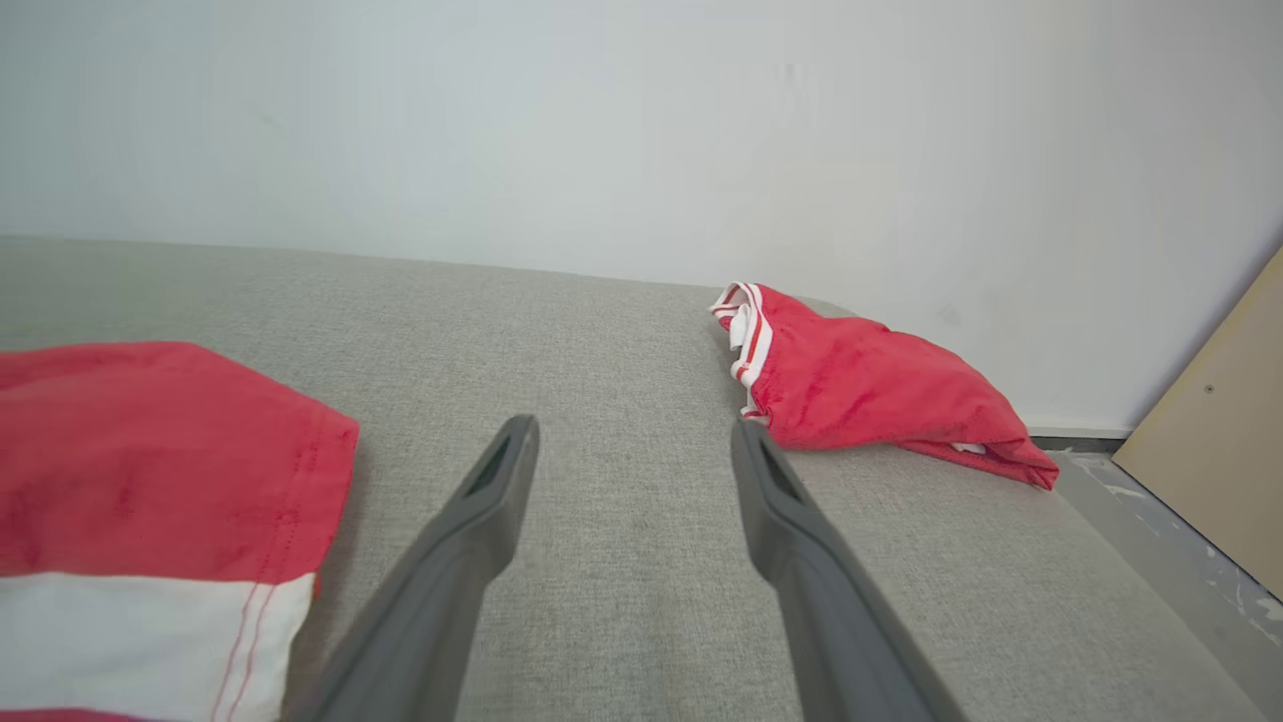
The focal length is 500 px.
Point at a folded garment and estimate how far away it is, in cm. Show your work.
Location: (862, 385)
Opposite edges: (740, 355), (1044, 453)
Size in pixels = √((1044 - 740)² + (453 - 355)²) = 319 px
Actual size ≈ 19.3 cm
Depth = focal length × actual size / size in pixels = 500 × 19.3 / 319 = 30.3 cm
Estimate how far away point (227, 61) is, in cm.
46.3
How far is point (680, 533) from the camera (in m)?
0.210
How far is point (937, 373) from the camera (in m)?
0.295
